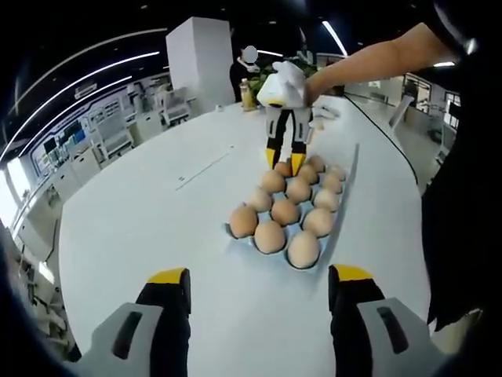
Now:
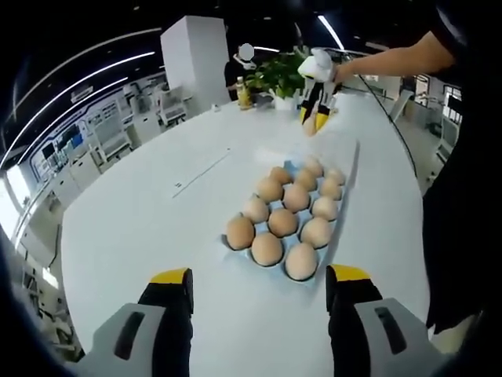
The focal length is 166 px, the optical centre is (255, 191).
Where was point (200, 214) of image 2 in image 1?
[203, 206]
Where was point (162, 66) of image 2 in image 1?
[167, 66]
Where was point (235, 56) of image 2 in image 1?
[239, 59]
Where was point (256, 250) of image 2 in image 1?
[259, 238]
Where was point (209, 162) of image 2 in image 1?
[213, 158]
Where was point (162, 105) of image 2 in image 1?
[165, 105]
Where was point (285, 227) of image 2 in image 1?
[288, 216]
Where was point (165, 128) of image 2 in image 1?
[167, 127]
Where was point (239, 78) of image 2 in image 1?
[244, 80]
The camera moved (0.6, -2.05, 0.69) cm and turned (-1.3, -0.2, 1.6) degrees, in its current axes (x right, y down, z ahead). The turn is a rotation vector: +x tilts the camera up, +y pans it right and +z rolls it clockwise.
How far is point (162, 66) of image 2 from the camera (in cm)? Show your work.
Same point in image 1: (167, 66)
Lens distortion: too large to triangulate
Depth by eye: about 334.6 cm
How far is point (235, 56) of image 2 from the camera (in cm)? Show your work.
Same point in image 1: (239, 59)
Lens distortion: too large to triangulate
Depth by eye: about 126.6 cm
